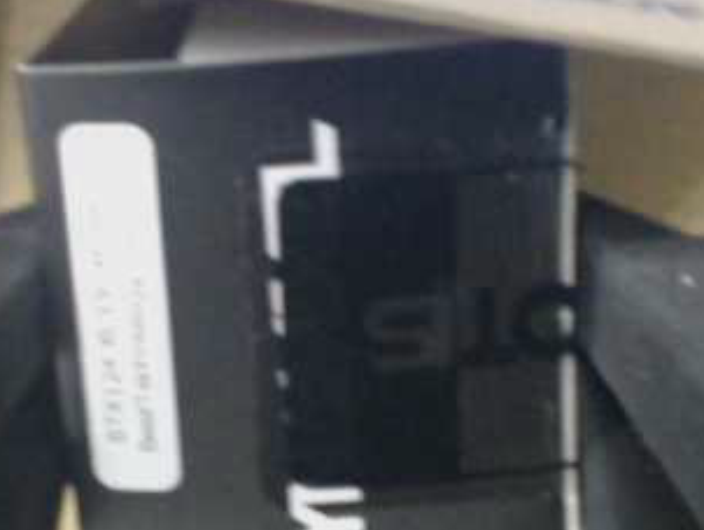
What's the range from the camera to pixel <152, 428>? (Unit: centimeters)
Approximately 13.5 centimeters
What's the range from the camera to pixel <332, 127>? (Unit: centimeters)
Approximately 12.6 centimeters
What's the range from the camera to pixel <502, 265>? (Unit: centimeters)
Approximately 13.1 centimeters
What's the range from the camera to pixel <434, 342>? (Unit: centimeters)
Approximately 13.3 centimeters
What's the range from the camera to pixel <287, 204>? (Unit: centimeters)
Approximately 12.8 centimeters
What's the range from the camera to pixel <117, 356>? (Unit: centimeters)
Approximately 13.2 centimeters
